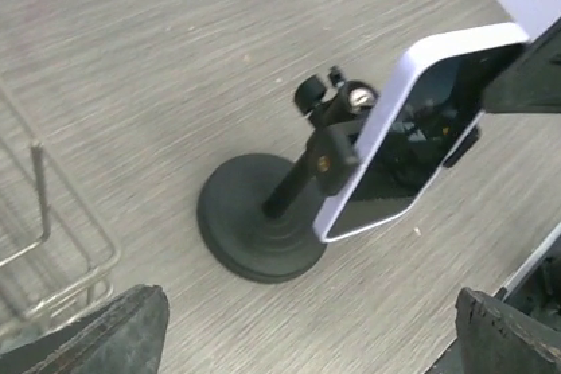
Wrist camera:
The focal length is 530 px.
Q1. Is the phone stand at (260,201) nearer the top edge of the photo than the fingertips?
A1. Yes.

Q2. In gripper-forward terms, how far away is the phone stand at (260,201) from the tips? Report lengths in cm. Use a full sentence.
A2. Moving straight along its axis, the tool tip reaches the level of the phone stand at (260,201) after 21.2 centimetres.

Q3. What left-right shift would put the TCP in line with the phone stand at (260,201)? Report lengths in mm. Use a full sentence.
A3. Seen from the wrist camera, the phone stand at (260,201) is offset from the fingertips by 45 millimetres to the left.

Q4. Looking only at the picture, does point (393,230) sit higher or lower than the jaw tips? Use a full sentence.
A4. In the picture, point (393,230) appears higher than the jaw tips.

